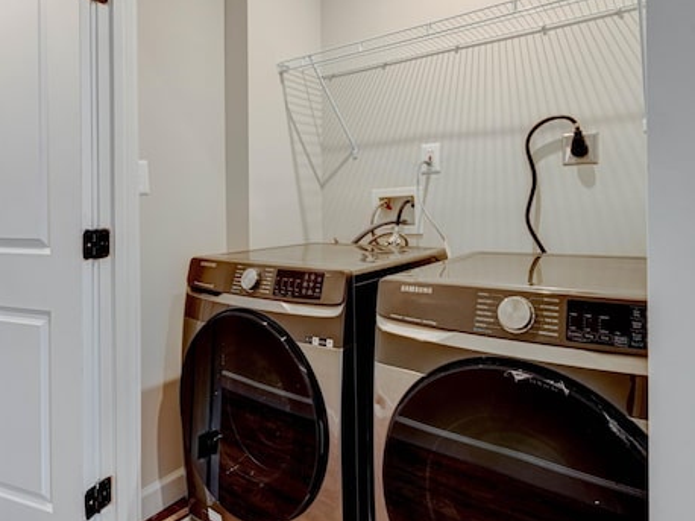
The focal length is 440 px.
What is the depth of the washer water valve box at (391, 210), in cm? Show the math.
Endpoints: (370, 220), (418, 220)
Physical size ≈ 20.3 cm
Size in the image = 418 - 370 = 48 px
Depth = focal length · physical size / size in the image = 440 · 20.3 / 48 = 186.1 cm
